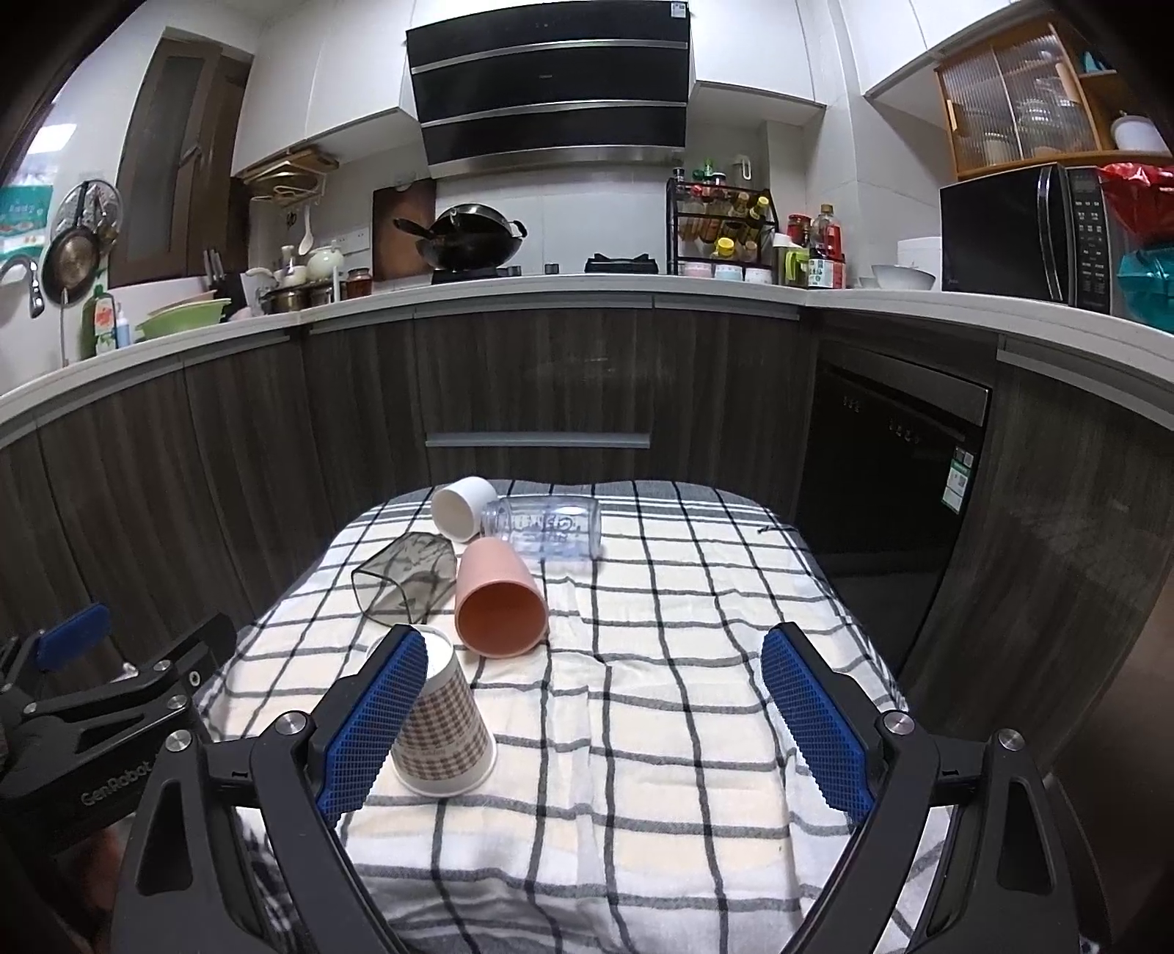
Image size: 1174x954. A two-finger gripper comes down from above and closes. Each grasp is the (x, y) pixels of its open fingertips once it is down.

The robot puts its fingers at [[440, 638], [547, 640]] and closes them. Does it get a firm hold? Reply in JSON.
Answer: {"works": false, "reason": "misses"}

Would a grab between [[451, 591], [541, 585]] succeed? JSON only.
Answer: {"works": true}

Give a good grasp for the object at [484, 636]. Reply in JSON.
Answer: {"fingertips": [[448, 590], [539, 578]]}

